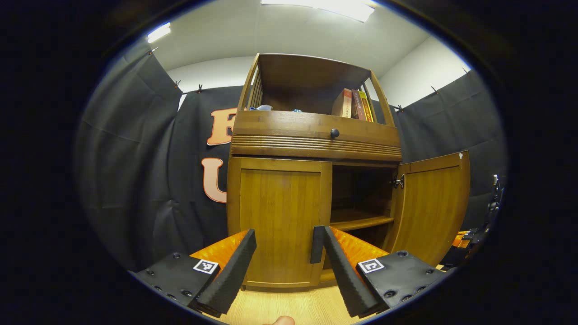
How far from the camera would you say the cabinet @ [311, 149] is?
I'd say 39.3 centimetres.
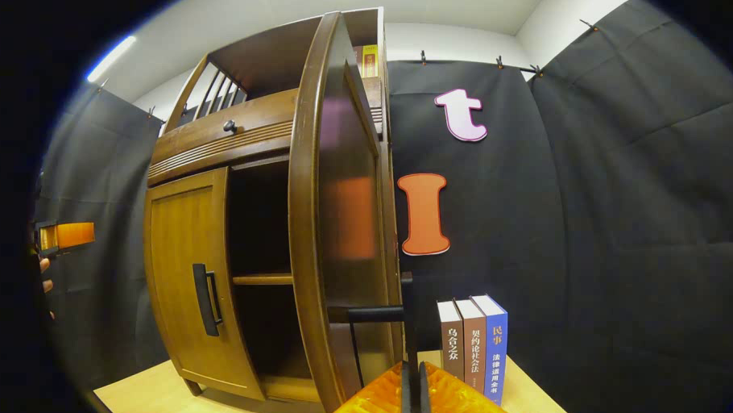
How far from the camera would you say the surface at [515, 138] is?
I'd say 87.7 centimetres.
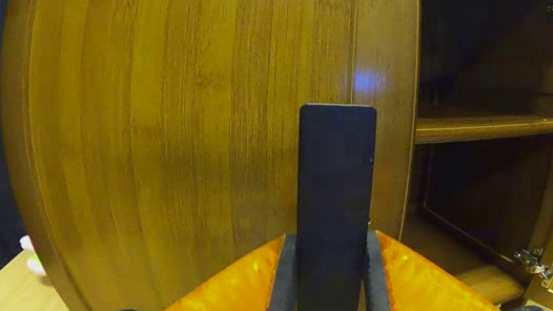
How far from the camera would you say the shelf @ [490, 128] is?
I'd say 26.4 centimetres.
